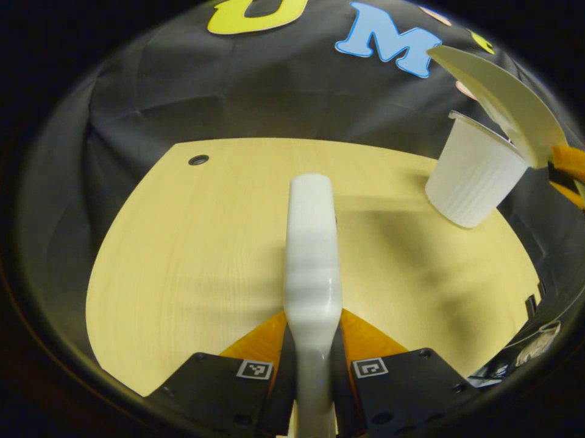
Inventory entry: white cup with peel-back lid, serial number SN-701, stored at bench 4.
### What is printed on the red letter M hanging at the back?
The letter M is blue rather than red, and no printing is visible on it.

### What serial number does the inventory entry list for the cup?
The entry lists the serial number SN-701.

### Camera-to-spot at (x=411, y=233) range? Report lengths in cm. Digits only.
33.5

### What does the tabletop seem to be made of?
It seems to be made of light-coloured wood or a wood-look laminate.

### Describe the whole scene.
A gripper with orange fingers holds a smooth white object over a pale wooden table. On the right, a white cup stands on the table with its lid peeled up, and another orange gripper is at the edge. Dark fabric with colourful letters hangs behind the table.

